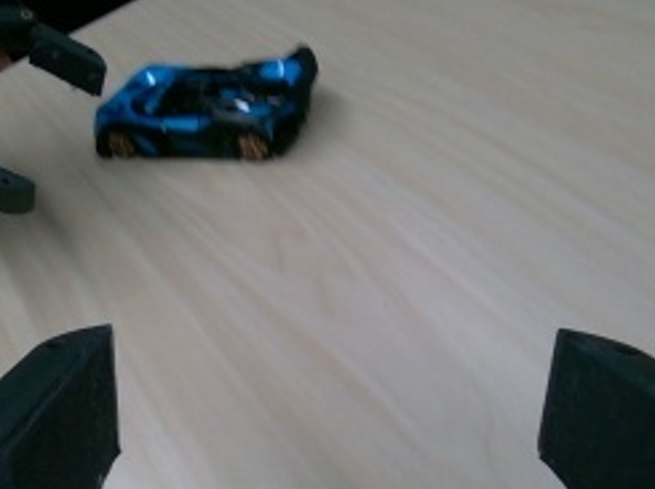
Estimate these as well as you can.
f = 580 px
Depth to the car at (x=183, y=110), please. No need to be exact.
34 cm
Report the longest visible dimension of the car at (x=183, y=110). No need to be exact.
13 cm
